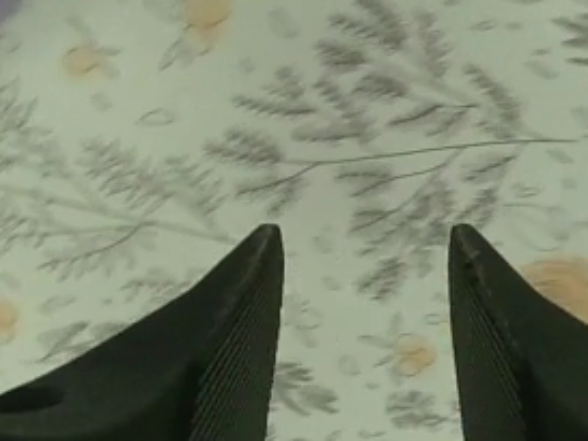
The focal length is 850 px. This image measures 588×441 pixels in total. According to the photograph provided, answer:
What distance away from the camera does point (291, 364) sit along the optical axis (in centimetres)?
31.1

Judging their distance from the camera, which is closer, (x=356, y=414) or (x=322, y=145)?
(x=322, y=145)

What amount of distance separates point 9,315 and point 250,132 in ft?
0.355

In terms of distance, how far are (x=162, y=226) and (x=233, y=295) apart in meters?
0.183

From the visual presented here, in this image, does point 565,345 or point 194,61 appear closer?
point 565,345

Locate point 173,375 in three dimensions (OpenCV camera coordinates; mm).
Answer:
(-11, 15, 84)

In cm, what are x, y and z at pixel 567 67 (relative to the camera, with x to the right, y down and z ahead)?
(8.7, -4.9, 26.1)

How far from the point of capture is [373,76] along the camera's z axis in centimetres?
26.4

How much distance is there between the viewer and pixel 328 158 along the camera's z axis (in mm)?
277

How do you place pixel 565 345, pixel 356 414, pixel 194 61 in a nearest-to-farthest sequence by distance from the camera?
pixel 565 345 → pixel 194 61 → pixel 356 414

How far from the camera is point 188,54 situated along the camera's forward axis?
26.4 centimetres

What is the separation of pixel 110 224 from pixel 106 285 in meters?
0.023

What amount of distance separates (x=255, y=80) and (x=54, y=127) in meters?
0.066

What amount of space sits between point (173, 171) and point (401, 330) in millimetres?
98

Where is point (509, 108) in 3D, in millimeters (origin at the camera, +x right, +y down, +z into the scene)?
(70, -36, 267)

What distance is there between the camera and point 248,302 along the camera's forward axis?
0.111 meters

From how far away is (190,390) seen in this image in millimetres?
82

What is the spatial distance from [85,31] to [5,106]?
36mm

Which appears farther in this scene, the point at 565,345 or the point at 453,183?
the point at 453,183

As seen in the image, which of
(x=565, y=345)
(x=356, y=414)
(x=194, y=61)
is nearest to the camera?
(x=565, y=345)

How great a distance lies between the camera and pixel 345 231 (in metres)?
0.288

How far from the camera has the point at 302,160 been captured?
27.8 centimetres

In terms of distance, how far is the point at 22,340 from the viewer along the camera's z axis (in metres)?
0.310
